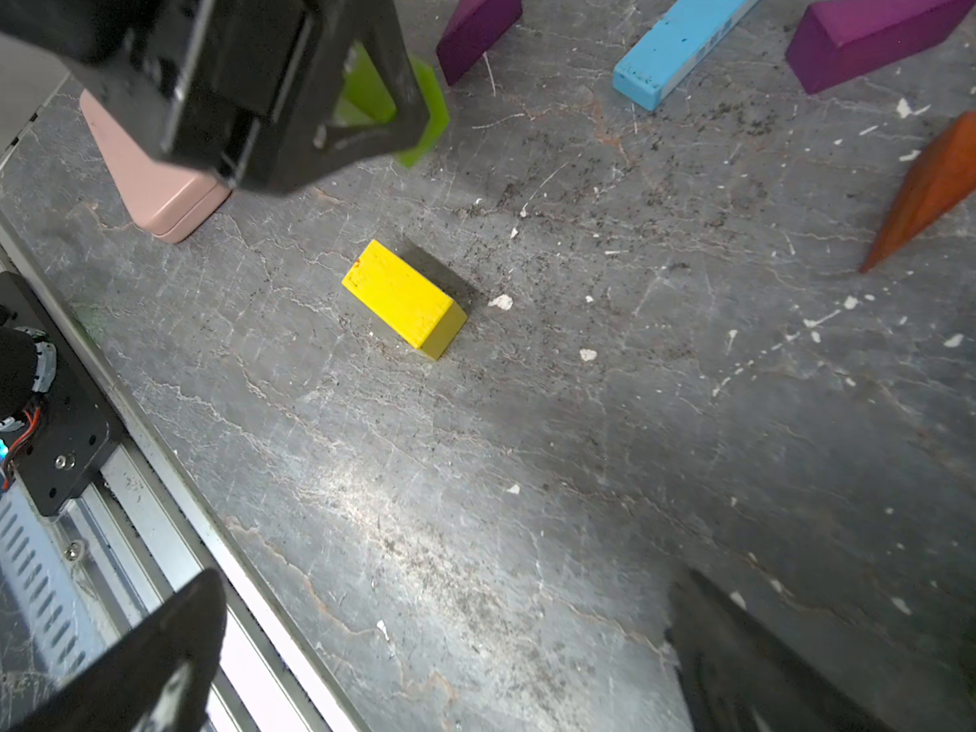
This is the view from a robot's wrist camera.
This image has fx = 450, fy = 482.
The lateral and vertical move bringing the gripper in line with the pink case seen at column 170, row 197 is 193 mm to the left and 30 mm up.
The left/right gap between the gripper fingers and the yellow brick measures 20 mm to the left.
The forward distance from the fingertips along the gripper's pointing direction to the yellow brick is 143 mm.
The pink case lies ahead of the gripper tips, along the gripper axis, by 241 mm.
